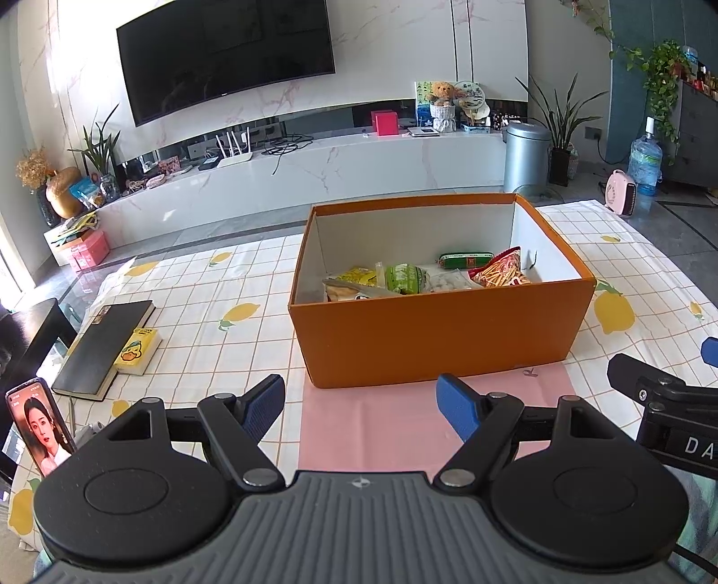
- please estimate depth for the open orange cardboard box at pixel x=431, y=333
(in m)
- About 0.296 meters from the camera.
- Give me the depth of the duck at pixel x=137, y=351. (in m)
- Approximately 0.383 meters.
- Need to know the nearer one: the round silver bin at pixel x=526, y=157 or the tabletop at pixel x=216, y=310.
- That would be the tabletop.
- The dark wall-mounted television at pixel x=225, y=59 is less than 2.1 meters from camera, true?
- yes
- the depth at the green sausage-shaped tube at pixel x=465, y=259 (m)?
- I'd estimate 0.465 meters.
